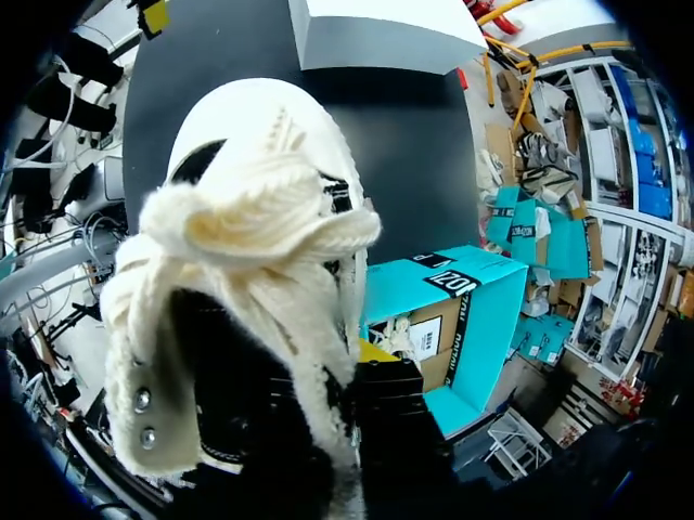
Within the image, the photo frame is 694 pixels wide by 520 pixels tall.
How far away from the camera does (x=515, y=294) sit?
323mm

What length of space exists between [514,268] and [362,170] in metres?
0.29

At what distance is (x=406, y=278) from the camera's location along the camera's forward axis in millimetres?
318

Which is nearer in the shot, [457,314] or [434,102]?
[434,102]

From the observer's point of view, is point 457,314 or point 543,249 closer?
point 457,314

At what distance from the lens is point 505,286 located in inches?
13.47

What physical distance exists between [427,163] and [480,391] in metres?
0.52

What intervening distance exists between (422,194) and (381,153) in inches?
4.10

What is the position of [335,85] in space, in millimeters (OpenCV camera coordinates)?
(-24, -286, 297)

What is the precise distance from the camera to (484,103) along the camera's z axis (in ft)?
3.72

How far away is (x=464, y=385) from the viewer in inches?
18.16

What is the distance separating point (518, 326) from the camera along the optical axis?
4.836ft

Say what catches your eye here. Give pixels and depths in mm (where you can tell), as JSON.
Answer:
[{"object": "shoebox", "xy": [455, 314], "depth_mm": 471}, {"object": "shoe", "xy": [261, 272]}]

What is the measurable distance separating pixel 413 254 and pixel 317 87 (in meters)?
0.34

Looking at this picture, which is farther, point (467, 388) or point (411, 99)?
point (467, 388)

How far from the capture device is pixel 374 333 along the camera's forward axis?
13.56 inches

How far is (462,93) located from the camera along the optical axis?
1.145ft

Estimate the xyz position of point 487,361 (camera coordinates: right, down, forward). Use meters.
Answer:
(0.298, 0.222, 0.394)
